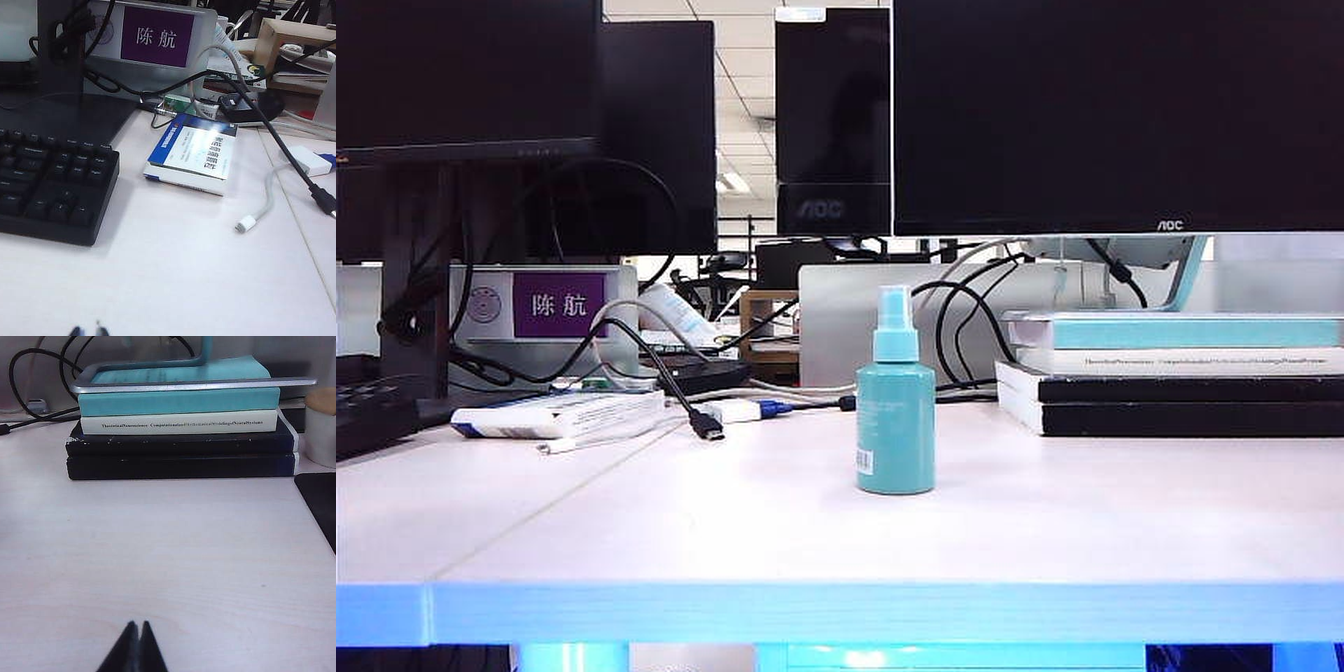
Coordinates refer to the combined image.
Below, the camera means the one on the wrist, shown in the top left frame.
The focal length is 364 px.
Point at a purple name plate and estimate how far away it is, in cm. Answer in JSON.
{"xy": [156, 37], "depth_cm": 59.7}
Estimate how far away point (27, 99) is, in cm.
60.2
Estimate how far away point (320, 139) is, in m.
0.60
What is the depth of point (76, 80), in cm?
58.6
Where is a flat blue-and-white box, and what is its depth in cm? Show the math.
Location: (193, 152)
Edges: (157, 143), (232, 161)
Size in the image = √((232 − 157)² + (161 − 143)²) = 77 px
Actual size ≈ 9.7 cm
Depth = focal length × actual size ÷ size in the image = 364 × 9.7 ÷ 77 = 45.9 cm
